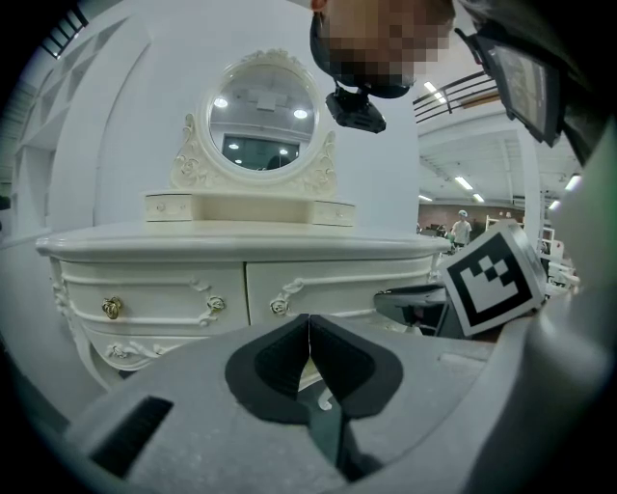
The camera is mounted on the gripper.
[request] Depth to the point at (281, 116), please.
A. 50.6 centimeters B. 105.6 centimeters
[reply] A
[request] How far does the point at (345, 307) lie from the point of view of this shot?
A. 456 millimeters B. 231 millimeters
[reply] B
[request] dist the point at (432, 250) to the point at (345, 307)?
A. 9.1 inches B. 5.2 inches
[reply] A
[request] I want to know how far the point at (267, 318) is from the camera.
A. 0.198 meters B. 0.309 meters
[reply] A
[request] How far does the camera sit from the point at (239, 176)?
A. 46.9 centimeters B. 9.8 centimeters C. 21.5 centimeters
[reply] A
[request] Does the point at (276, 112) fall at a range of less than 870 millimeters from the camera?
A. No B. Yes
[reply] B
